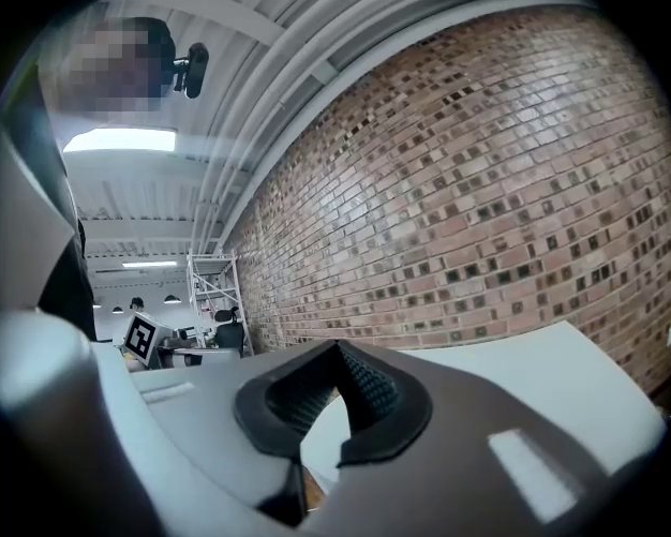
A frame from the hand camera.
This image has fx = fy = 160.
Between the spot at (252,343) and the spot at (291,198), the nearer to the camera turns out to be the spot at (291,198).
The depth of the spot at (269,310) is 151.4 cm.
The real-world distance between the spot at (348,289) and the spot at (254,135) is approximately 150.9 cm.
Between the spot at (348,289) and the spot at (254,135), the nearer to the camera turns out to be the spot at (348,289).
